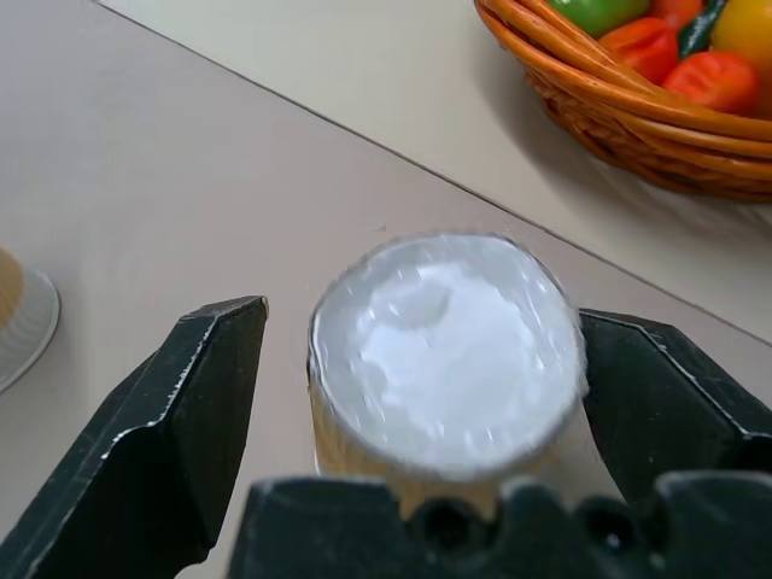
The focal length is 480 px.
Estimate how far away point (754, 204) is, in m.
0.217
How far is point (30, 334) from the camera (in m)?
0.184
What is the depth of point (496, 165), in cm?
24.1
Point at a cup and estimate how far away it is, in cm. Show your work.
Pixel: (446, 350)
Endpoints: (309, 377), (583, 374)
Apparent span = sqrt((583 - 309)^2 + (377 - 374)^2) = 274 px
Real span ≈ 5.0 cm
Depth = focal length * real span / apparent span = 480 * 5.0 / 274 = 8.8 cm
